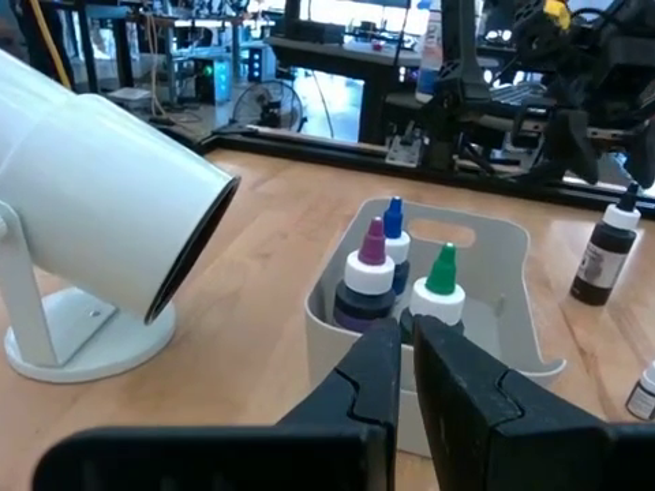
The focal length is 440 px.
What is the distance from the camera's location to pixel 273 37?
4.105 feet

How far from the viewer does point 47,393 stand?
280mm

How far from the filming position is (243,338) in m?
0.338

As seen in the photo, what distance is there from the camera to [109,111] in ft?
0.848

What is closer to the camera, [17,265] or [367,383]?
[367,383]

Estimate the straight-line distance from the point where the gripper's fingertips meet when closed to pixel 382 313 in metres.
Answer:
0.139

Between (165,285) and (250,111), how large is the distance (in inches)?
134.24

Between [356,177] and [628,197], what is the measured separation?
393 millimetres

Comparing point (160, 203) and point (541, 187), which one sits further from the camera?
point (541, 187)

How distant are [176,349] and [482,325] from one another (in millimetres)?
242

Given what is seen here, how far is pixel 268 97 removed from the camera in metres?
3.501

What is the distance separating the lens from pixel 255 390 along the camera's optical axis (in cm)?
29.2

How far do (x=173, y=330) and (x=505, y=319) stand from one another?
25.4 cm

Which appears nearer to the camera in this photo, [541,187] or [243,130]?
[541,187]

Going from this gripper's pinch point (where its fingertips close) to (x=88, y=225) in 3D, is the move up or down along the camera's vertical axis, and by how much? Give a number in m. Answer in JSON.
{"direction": "up", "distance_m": 0.030}

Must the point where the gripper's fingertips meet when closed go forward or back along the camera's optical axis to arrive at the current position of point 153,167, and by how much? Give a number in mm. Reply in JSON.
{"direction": "forward", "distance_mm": 140}

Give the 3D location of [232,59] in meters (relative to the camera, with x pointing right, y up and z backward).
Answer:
(-0.952, 1.886, -4.570)

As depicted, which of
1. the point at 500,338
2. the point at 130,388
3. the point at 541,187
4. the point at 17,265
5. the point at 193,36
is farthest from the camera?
the point at 193,36

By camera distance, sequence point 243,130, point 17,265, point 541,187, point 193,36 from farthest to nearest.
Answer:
point 193,36 → point 243,130 → point 541,187 → point 17,265

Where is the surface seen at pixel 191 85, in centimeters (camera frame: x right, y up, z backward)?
(-136.0, 161.6, -457.7)

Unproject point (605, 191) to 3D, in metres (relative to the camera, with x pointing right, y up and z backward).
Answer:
(0.453, 0.088, -0.686)

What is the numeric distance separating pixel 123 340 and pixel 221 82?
4731 mm

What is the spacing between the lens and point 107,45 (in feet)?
14.318

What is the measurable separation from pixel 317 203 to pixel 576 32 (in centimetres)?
36.2

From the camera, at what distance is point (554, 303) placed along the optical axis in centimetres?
41.0

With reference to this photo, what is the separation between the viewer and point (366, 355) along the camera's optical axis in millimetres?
82

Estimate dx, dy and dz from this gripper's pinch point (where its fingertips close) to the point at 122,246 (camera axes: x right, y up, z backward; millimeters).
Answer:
(-126, 20, -132)
